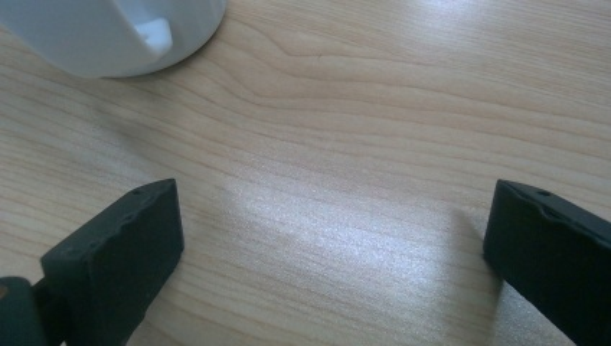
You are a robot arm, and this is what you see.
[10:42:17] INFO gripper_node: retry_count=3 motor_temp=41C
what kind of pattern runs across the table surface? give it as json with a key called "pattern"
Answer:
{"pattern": "wood grain"}
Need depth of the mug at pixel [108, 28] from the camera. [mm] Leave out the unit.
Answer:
68
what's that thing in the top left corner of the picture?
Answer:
it's a smooth, pale, rounded object that's partly cut off, probably a mug or cup.
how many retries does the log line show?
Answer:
the log line shows 3 retries.
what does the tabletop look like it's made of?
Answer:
it looks like light wood or a wood-look laminate.
